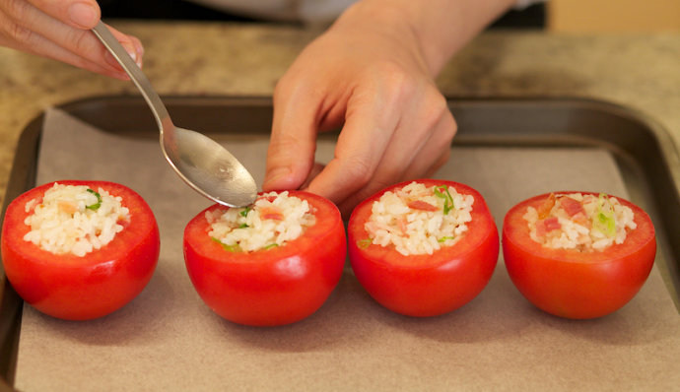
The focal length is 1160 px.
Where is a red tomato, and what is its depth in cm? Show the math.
Location: (269, 270)
Endpoints: (192, 282), (344, 256)
Size in the image = √((344 − 192)² + (282 − 256)²) = 154 px
Physical size ≈ 7.3 cm
Distance = focal length × physical size / size in the image = 1160 × 7.3 / 154 = 55.0 cm
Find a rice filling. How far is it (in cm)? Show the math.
Location: (579, 222)
Endpoints: (527, 223), (634, 222)
Size in the image = √((634 − 527)² + (223 − 222)²) = 107 px
Physical size ≈ 5.2 cm
Distance = focal length × physical size / size in the image = 1160 × 5.2 / 107 = 56.4 cm
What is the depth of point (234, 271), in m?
0.542
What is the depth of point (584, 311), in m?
0.563
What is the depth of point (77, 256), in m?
0.548
